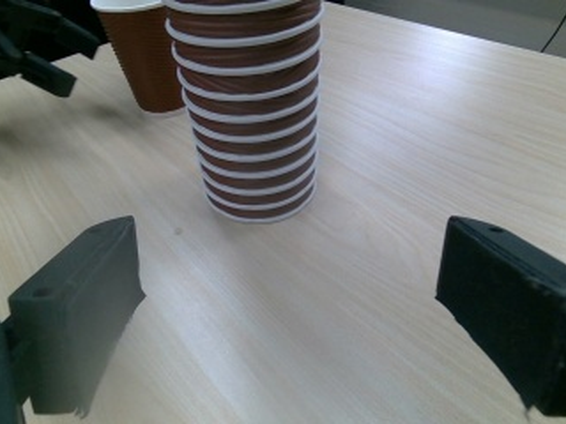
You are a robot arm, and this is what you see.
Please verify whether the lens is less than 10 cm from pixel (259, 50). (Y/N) N
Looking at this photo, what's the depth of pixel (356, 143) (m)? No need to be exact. around 0.34 m
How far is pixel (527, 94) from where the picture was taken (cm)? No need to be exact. around 39 cm
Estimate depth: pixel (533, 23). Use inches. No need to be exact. around 52 in
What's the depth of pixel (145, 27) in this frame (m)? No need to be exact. around 0.32 m
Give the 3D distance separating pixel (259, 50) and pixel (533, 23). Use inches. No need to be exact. around 59 in
